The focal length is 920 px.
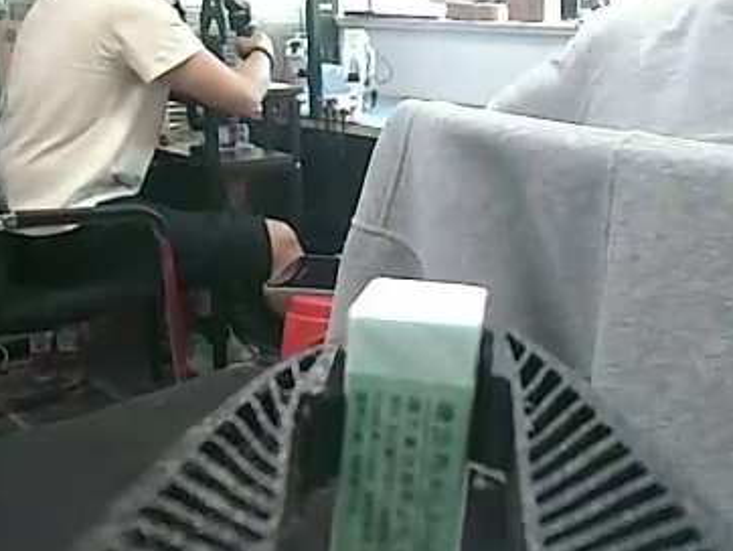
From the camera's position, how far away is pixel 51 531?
0.530 meters

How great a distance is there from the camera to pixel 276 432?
0.110 m

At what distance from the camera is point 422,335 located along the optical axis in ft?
0.401

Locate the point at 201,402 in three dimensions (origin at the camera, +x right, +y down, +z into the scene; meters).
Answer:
(-0.117, 0.089, 0.683)

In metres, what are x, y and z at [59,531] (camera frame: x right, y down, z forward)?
(-0.164, 0.137, 0.531)

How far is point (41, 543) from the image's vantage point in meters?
0.521

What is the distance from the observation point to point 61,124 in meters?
1.910

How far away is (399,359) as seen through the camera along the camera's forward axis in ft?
0.405

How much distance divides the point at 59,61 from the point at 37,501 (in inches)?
58.70

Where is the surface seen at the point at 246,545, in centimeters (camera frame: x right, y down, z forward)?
(-1.1, 2.6, 9.4)

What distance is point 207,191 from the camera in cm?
213.0

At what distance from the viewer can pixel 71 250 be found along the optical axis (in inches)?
74.72

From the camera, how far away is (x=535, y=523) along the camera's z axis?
9.7 cm
